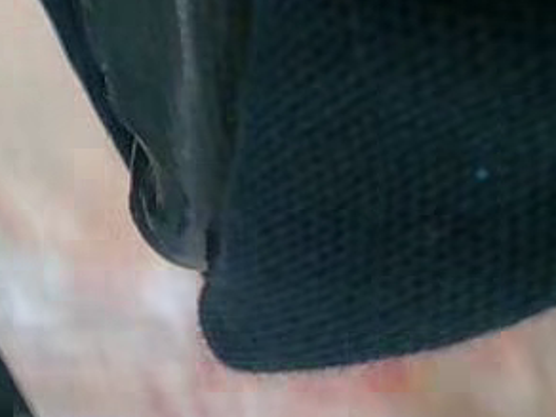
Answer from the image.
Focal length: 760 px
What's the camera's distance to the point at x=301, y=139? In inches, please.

The range from the camera to the point at x=301, y=139 is 3.0 inches.

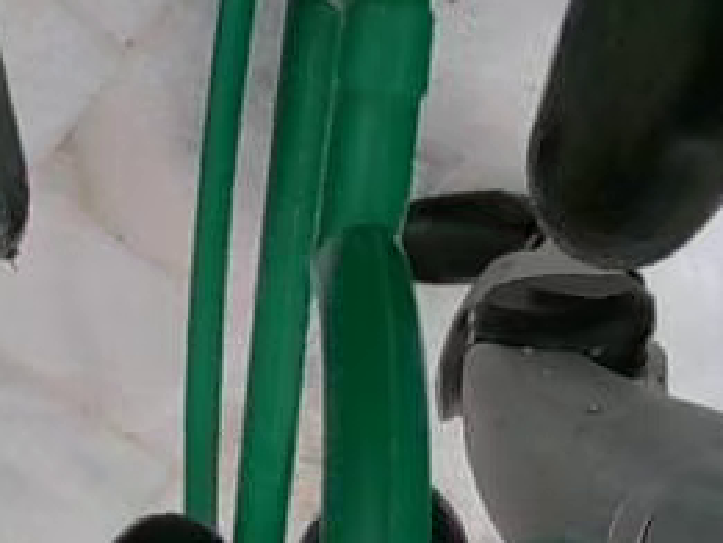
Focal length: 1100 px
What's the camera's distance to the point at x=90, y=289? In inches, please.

The range from the camera to the point at x=90, y=289 is 32.9 inches.

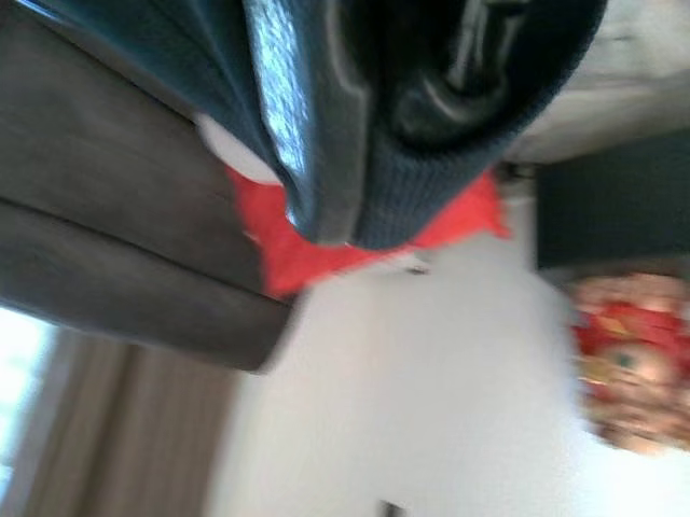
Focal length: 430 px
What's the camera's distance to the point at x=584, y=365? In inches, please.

The range from the camera to the point at x=584, y=365 is 45.0 inches.

